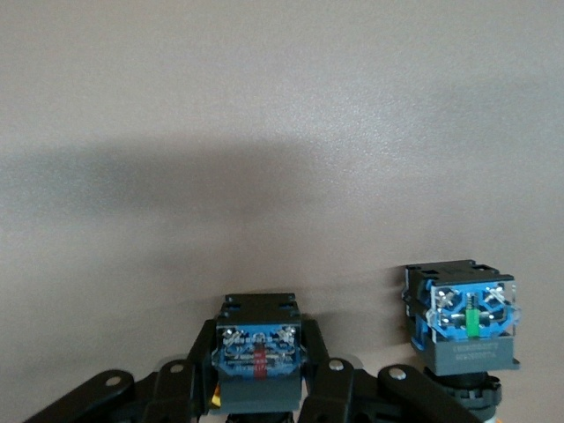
Q1. Estimate the camera's range to the button at (261, 353). (in mm)
A1. 131

Q2. Range to point (327, 61) (mm)?
A2. 141

Q3. Compute the depth of point (532, 254) in camera coordinates. (in mm)
A3. 158

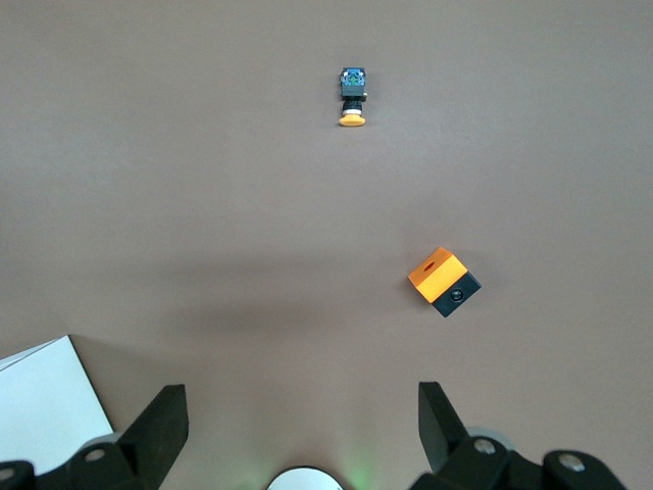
Q4. Estimate the camera's range to point (137, 398). (in mm)
A4. 691

Q5. Range to the orange cube at (442, 279) (mm)?
A5. 568

Q6. Compute the depth of point (493, 209) in camera coordinates. (in mm)
A6. 622

